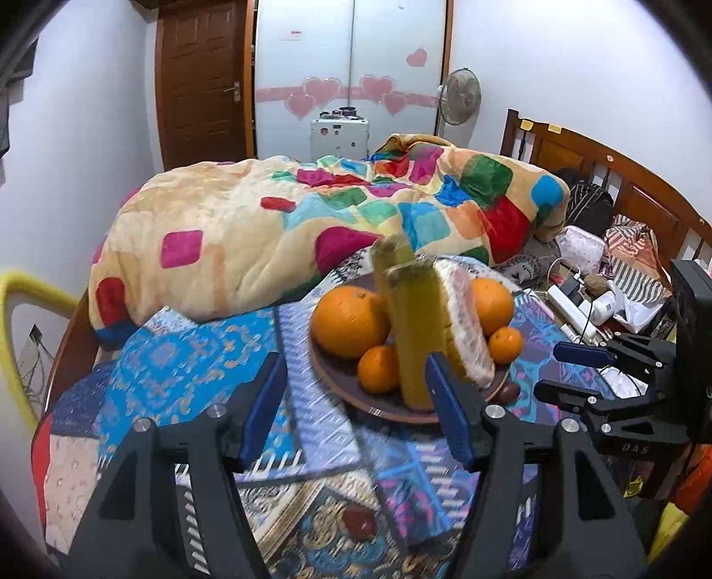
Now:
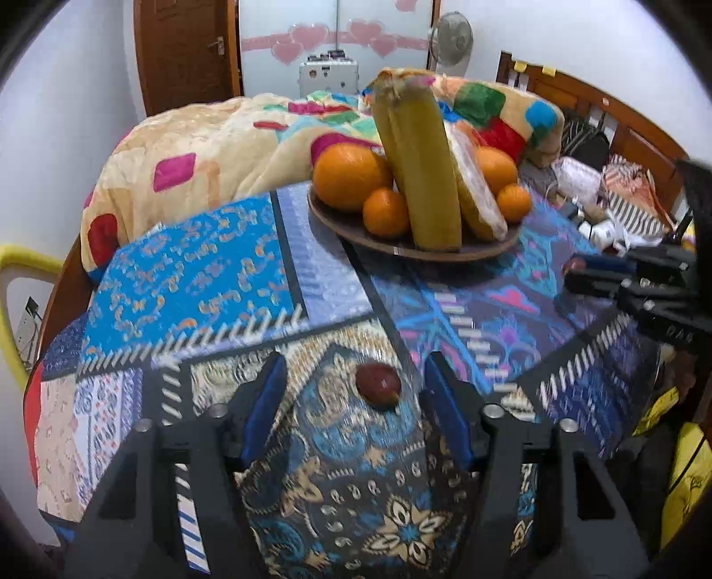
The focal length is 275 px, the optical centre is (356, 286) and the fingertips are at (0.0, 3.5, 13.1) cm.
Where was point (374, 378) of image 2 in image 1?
[356, 521]
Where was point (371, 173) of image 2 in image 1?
[366, 330]
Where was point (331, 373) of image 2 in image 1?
[324, 511]
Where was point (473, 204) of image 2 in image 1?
[461, 364]
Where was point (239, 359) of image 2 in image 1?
[248, 491]
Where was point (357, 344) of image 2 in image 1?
[345, 490]
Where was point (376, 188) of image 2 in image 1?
[370, 346]
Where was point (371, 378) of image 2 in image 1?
[354, 520]
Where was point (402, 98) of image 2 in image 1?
[398, 279]
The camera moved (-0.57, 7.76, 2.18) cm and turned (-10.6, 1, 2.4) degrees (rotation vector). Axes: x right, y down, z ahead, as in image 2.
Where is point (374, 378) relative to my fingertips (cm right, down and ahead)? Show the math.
In image 1: (356, 521)
Lens distortion: too large to triangulate
Depth by eye ≈ 12.8 cm
Right of the camera = (x − centre x) × depth ÷ focal length = (374 − 356) × 12.8 ÷ 275 = 0.8 cm
Down from the camera = (y − centre y) × depth ÷ focal length = (378 − 286) × 12.8 ÷ 275 = 4.3 cm
Offset = (right, down, depth) − fingertips = (0.8, 4.3, 12.8) − (0.0, 3.5, 13.1) = (0.8, 0.8, -0.3) cm
Between the fingers? yes
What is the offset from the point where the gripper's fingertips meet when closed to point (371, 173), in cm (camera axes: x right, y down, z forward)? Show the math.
In image 1: (366, 330)
Lens distortion: too large to triangulate
Depth by eye ≈ 19.1 cm
Right of the camera ≈ 1.1 cm
Down from the camera ≈ -8.4 cm
Offset = (right, down, depth) − fingertips = (1.1, -8.4, 19.1) − (0.0, 3.5, 13.1) = (1.1, -11.9, 6.0) cm
Between the fingers? no
